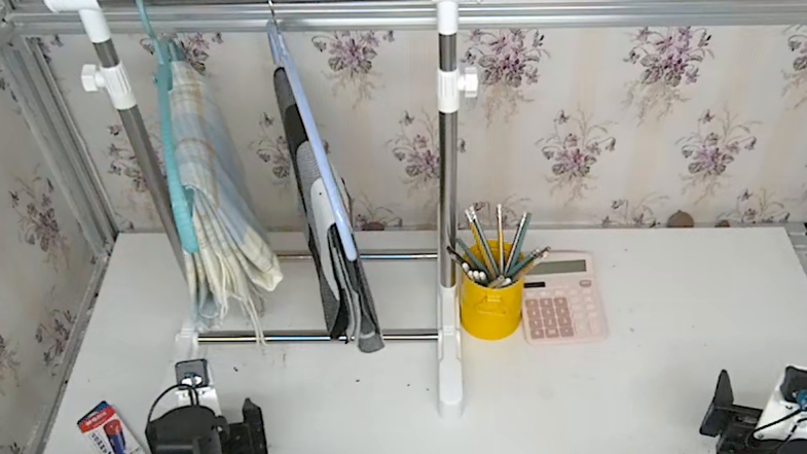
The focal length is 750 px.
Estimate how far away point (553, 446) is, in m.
0.948
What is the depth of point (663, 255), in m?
1.226
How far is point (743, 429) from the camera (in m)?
0.813
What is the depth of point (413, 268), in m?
1.159
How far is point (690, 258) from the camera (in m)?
1.208
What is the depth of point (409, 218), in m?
1.266
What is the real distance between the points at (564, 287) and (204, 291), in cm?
52.1
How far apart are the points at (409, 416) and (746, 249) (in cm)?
62.6
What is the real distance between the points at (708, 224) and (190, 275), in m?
0.846
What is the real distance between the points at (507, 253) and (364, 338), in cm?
24.1
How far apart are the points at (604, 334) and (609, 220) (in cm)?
26.0
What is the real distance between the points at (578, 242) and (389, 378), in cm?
41.5
